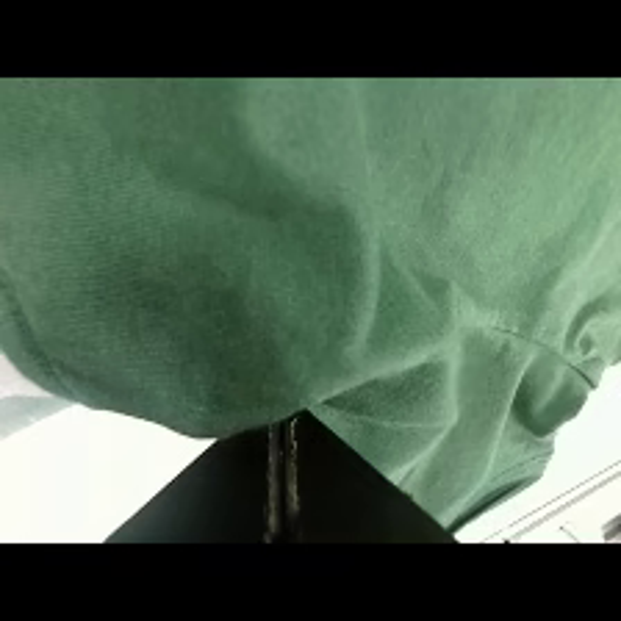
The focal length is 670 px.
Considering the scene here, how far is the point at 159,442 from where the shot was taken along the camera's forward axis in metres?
0.16

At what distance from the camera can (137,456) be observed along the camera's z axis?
0.16 meters

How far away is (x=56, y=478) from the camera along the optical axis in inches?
6.02

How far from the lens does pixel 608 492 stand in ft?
1.46

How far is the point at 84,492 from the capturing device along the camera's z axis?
0.16 meters

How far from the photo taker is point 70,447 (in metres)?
0.15

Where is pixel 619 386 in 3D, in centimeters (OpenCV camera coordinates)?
(16.5, 3.3, 33.2)

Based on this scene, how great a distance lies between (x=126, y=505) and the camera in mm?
172

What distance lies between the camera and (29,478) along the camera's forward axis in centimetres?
14.8

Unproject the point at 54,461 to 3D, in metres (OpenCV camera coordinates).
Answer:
(-0.053, 0.031, 0.149)

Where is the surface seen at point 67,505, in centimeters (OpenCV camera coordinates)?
(-5.3, 4.5, 16.0)

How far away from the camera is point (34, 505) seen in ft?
0.51
